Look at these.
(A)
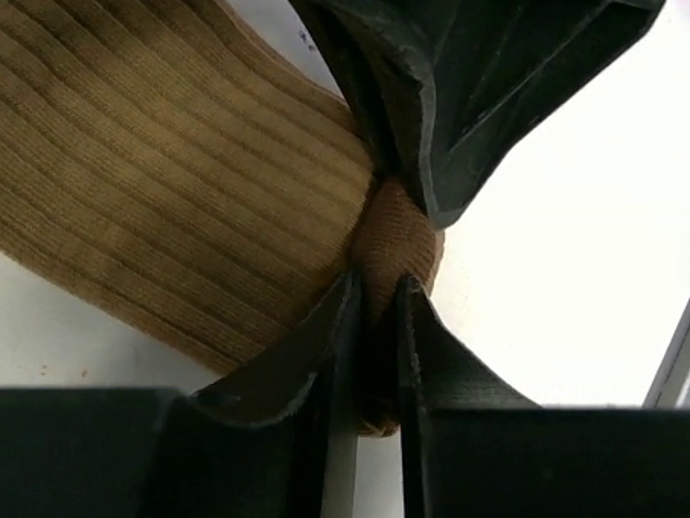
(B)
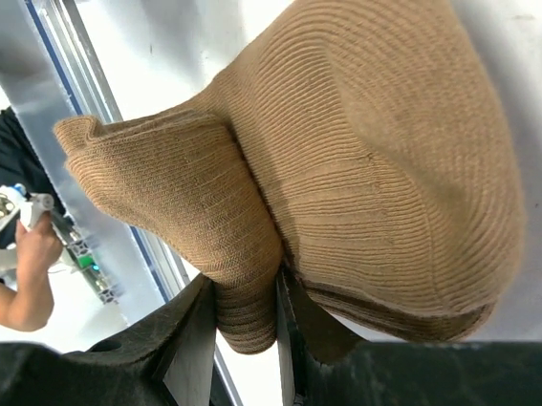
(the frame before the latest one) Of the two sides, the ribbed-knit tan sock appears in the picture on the left.
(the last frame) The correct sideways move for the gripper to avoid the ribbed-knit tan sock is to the left.
